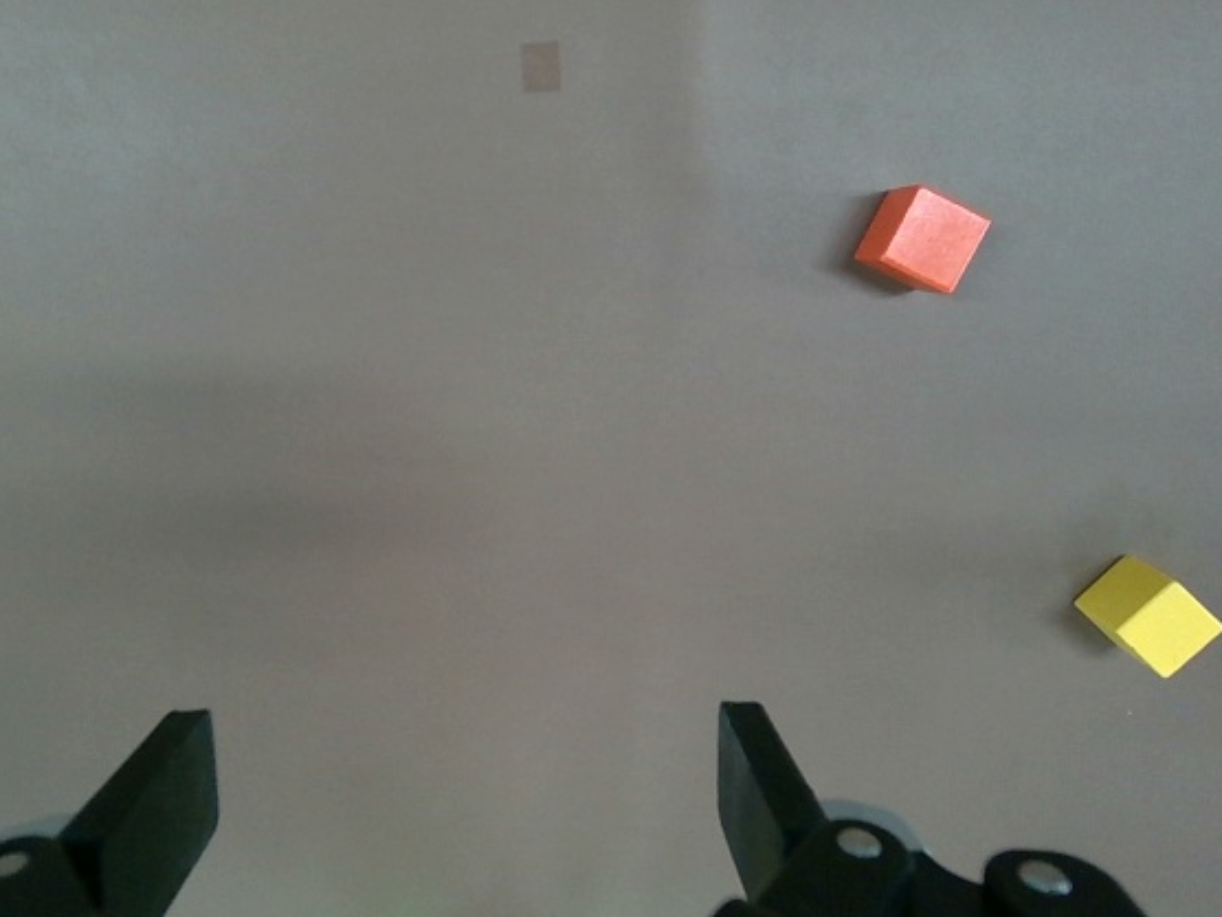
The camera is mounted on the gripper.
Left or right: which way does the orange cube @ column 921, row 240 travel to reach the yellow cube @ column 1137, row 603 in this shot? right
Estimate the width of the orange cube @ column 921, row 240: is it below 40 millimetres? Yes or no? no
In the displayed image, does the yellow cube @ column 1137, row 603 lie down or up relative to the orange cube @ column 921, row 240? down
